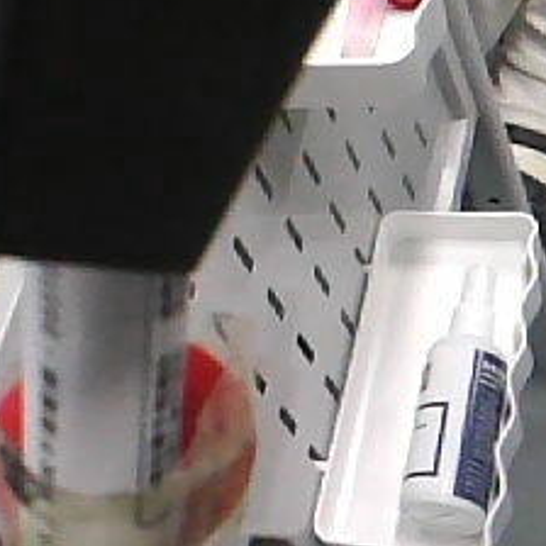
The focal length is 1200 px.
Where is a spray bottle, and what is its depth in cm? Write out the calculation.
Pixel: (454, 418)
Edges: (421, 395), (505, 405)
Size in the image = sqrt((505 - 421)**2 + (405 - 395)**2) = 85 px
Physical size ~ 4.0 cm
Depth = focal length * physical size / size in the image = 1200 * 4.0 / 85 = 56.5 cm
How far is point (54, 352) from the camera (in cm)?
9.8
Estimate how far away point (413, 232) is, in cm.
67.9
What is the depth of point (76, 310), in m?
0.095
